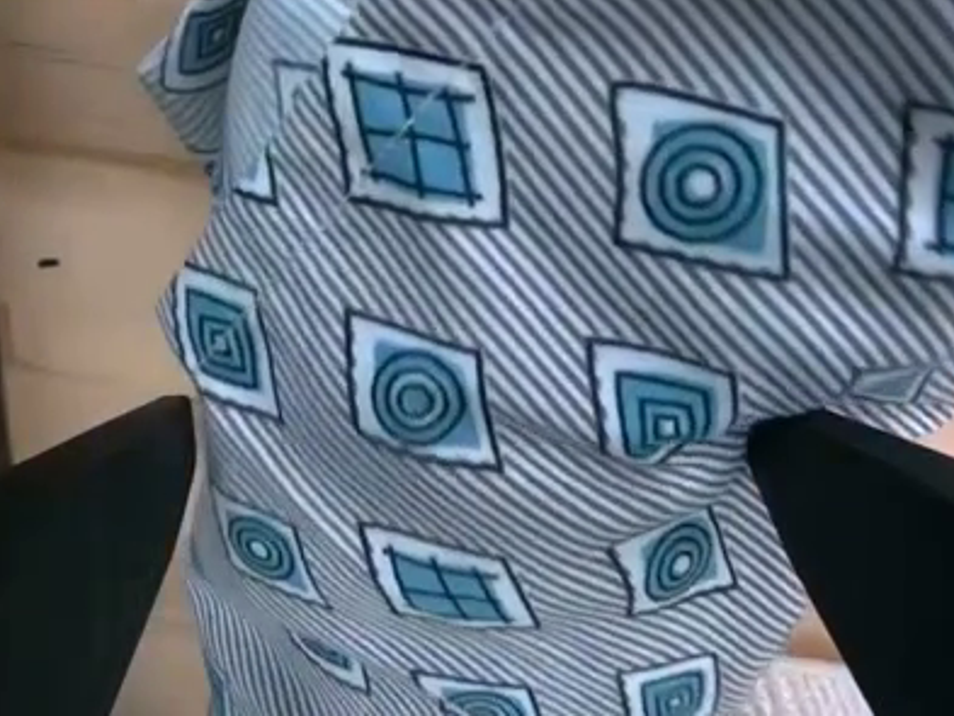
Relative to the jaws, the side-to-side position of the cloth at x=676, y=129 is 1.6 cm right.
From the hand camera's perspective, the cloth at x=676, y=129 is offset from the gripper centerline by 4.4 cm up.
